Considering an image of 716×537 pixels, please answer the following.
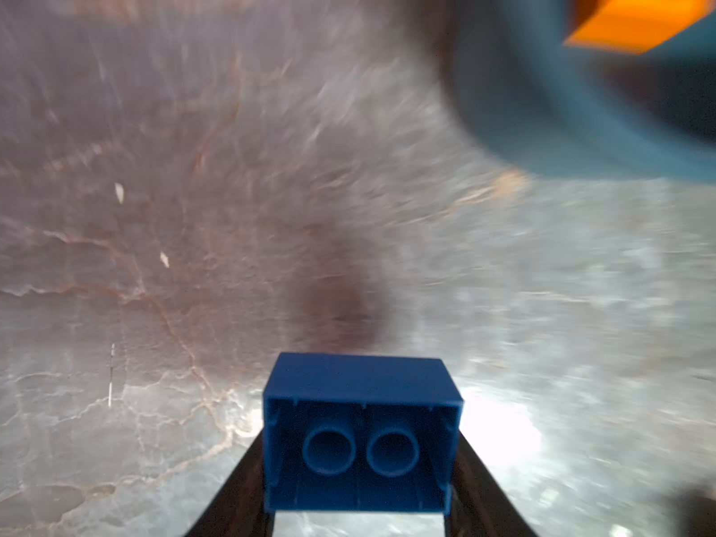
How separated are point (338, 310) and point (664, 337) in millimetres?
145

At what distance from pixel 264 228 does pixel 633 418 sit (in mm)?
181

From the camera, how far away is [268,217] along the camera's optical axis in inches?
4.78

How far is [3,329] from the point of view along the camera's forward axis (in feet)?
0.40

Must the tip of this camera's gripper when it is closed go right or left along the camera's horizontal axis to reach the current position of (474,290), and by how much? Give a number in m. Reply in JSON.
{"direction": "right", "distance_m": 0.050}

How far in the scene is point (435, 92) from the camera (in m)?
0.12

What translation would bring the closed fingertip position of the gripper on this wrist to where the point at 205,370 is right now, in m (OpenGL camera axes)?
(-0.063, 0.010, -0.032)

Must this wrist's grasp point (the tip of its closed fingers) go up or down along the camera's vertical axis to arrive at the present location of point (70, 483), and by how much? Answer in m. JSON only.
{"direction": "down", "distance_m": 0.035}

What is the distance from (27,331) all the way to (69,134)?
7.6cm

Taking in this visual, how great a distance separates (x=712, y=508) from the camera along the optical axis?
0.14m

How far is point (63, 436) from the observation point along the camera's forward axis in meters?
0.13

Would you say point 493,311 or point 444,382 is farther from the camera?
point 493,311

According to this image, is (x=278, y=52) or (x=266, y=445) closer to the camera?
(x=266, y=445)

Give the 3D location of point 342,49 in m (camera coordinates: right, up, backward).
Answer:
(-0.006, 0.080, -0.117)

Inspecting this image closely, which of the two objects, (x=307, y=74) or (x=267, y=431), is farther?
(x=307, y=74)

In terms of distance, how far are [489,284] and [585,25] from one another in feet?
0.31

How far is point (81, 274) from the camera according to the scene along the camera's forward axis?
120 mm

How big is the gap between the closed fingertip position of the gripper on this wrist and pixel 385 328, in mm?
44

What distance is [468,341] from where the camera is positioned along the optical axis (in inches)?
5.12

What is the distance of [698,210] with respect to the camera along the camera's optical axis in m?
0.13

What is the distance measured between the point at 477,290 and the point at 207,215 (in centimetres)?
11.4

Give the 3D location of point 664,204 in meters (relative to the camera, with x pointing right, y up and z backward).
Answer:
(0.130, 0.025, -0.128)

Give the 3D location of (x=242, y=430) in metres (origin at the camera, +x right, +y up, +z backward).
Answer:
(-0.049, -0.064, -0.129)

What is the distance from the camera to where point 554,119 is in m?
0.08

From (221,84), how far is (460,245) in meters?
0.11
